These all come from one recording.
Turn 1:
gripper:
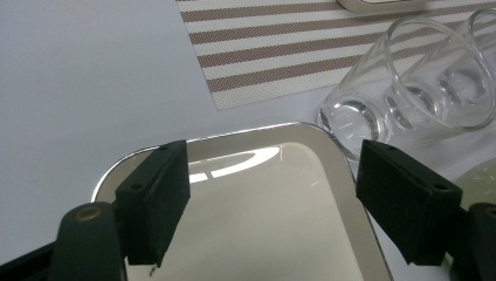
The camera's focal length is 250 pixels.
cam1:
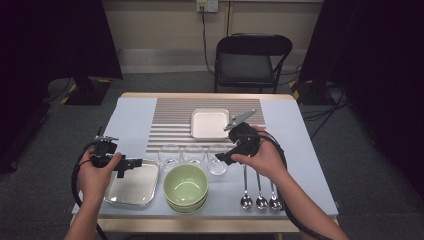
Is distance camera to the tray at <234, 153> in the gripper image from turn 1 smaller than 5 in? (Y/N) N.
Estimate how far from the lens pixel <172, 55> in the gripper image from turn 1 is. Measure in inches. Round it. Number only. 8
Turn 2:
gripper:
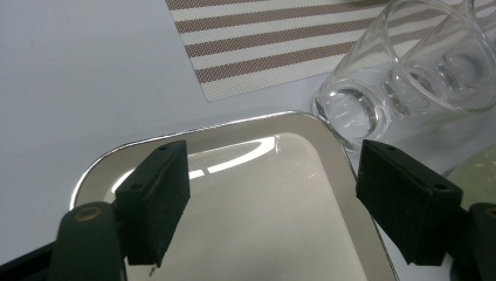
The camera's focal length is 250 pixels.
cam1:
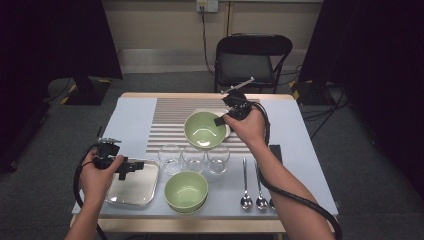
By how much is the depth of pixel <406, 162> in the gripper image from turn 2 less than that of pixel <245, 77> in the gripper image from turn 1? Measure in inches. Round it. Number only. 5
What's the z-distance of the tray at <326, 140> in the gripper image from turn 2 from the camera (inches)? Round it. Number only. 7
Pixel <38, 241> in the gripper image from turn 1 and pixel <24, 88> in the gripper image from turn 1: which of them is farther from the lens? pixel <24, 88> in the gripper image from turn 1
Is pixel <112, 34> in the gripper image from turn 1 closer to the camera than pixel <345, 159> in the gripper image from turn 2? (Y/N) N.
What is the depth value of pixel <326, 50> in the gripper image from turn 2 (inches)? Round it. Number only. 9
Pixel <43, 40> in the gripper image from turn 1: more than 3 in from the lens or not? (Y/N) Y.
